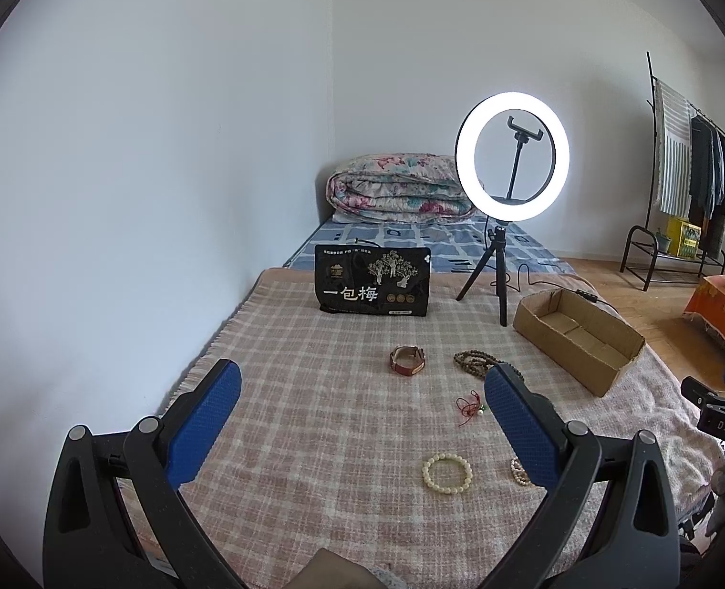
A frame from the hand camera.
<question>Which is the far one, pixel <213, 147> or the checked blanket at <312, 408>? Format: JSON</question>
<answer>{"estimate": "pixel <213, 147>"}</answer>
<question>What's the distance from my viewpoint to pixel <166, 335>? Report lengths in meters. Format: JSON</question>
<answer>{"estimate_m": 0.407}</answer>
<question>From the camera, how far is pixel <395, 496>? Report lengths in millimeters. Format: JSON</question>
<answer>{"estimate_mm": 276}</answer>
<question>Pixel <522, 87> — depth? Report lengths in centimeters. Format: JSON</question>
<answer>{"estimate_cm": 130.8}</answer>
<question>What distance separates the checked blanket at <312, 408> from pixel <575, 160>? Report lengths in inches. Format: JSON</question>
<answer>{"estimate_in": 85.4}</answer>
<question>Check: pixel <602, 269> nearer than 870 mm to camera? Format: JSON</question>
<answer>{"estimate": false}</answer>
